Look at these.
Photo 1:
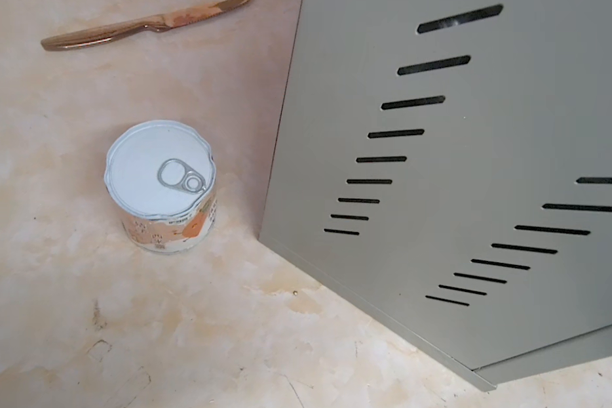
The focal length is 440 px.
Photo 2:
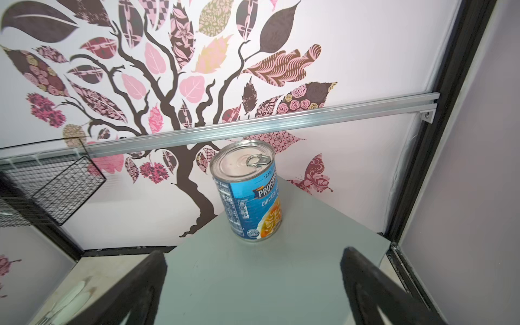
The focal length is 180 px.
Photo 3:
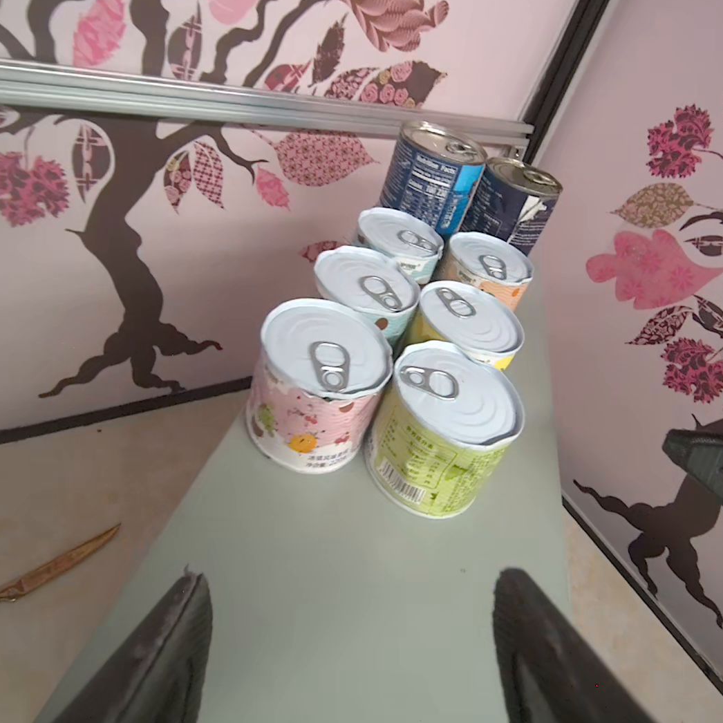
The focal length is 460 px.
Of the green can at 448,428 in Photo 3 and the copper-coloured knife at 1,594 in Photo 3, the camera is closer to the green can.
